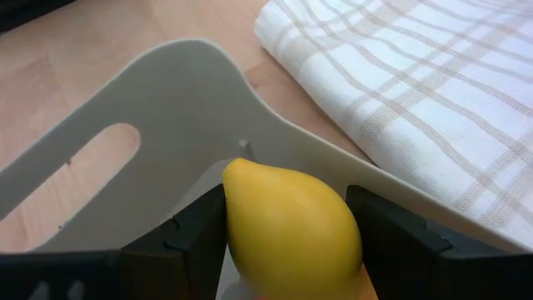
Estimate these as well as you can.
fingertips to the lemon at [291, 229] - 3.3 cm
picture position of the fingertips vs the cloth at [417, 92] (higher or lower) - lower
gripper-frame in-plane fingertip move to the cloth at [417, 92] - right by 6.8 cm and up by 3.7 cm
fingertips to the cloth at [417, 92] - 9.0 cm
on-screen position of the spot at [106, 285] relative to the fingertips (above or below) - below
